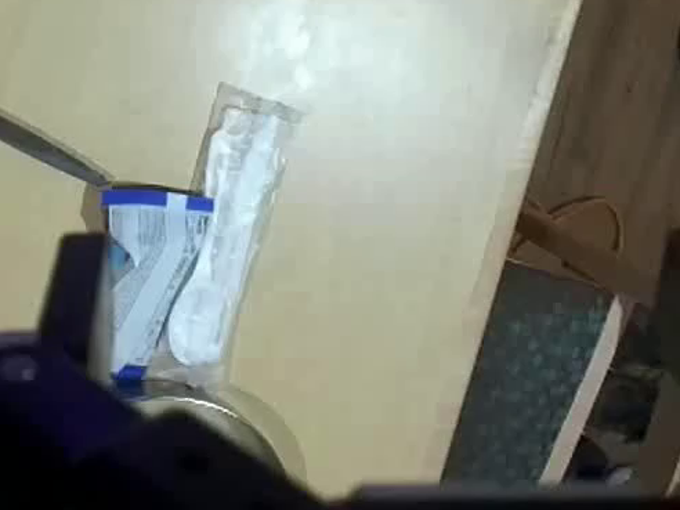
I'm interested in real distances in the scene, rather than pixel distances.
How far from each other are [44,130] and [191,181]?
3.77 inches

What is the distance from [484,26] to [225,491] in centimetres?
60.7

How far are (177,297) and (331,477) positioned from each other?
0.194m

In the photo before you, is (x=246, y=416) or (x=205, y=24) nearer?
(x=205, y=24)

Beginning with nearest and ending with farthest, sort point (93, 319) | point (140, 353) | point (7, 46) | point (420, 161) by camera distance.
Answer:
1. point (93, 319)
2. point (7, 46)
3. point (140, 353)
4. point (420, 161)

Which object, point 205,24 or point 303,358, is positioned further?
point 303,358

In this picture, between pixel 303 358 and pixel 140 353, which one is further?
pixel 303 358

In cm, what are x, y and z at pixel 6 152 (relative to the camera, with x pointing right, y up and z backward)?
(-19.4, 5.9, -56.9)

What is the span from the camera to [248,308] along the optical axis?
66.1cm

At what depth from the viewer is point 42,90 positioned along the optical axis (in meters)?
0.566

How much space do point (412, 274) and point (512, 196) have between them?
8.7 centimetres

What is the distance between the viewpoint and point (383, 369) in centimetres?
71.7

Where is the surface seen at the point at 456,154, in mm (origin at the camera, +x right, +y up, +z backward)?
(76, 68, -686)

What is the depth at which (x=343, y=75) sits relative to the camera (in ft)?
2.085

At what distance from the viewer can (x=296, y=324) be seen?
26.75 inches

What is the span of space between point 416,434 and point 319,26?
30.2 cm

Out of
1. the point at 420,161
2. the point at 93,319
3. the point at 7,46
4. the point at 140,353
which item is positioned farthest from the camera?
the point at 420,161

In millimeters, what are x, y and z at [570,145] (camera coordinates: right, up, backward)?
(385, 189, -1786)

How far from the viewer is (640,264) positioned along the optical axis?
193.0 cm

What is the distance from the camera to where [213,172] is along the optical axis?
2.020 ft

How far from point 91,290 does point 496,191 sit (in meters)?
0.594

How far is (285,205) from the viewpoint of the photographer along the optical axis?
64.8 cm

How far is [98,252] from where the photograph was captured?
0.144 metres
